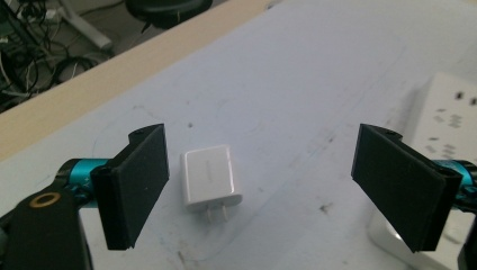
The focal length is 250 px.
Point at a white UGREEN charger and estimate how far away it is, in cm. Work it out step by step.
Pixel: (213, 191)
Opposite edges: (204, 148), (214, 207)
Span in pixels = sqrt((214 - 204)^2 + (207 - 148)^2) = 60 px
Actual span: about 5.1 cm
Distance from the camera = focal length * actual span / span in pixels = 250 * 5.1 / 60 = 21.2 cm
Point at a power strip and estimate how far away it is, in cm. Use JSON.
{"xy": [439, 134], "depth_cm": 23.0}
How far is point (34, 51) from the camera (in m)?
1.304
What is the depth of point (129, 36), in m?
1.463
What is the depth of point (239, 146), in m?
0.251
